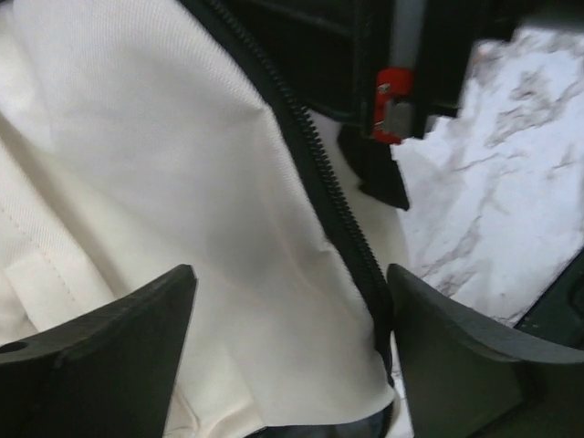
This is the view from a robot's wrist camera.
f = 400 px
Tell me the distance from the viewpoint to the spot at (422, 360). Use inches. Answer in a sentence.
The spot at (422, 360) appears at a camera distance of 3.6 in.
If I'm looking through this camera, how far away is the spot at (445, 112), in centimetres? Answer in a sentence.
The spot at (445, 112) sits 8.6 cm from the camera.
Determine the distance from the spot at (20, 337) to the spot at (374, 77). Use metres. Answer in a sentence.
Between the spot at (20, 337) and the spot at (374, 77), the distance is 0.215 m.
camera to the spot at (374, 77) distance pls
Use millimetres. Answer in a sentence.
From where the picture was taken, the spot at (374, 77) is about 87 mm away.
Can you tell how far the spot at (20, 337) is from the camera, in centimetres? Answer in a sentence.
Relative to the camera, the spot at (20, 337) sits at a depth of 20.4 cm.
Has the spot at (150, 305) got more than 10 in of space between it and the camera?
No.
